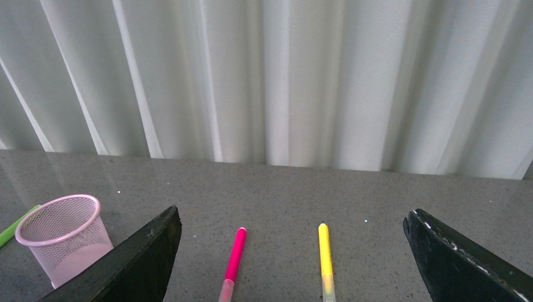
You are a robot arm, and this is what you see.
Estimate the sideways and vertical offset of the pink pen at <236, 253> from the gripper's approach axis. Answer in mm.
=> Shift 59 millimetres to the left and 280 millimetres down.
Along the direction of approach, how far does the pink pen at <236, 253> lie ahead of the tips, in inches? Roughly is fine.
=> That'd be 9 inches.
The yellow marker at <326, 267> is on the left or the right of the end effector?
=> Looks like right.
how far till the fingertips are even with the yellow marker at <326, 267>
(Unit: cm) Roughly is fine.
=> I'd say 21 centimetres.
